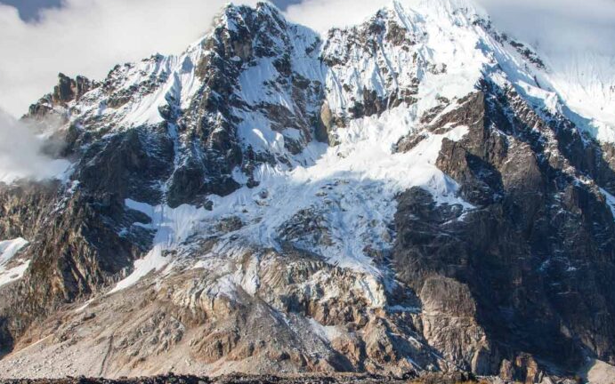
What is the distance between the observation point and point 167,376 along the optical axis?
48704 mm

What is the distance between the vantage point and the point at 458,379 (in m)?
39.5

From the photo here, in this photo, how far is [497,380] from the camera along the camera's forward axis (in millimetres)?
54797

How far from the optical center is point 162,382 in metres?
44.2

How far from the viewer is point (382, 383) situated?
113 ft

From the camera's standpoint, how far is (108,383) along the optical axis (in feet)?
130

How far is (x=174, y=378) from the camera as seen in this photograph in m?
46.2

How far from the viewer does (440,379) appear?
3981 cm

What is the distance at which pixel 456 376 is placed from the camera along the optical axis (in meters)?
40.7
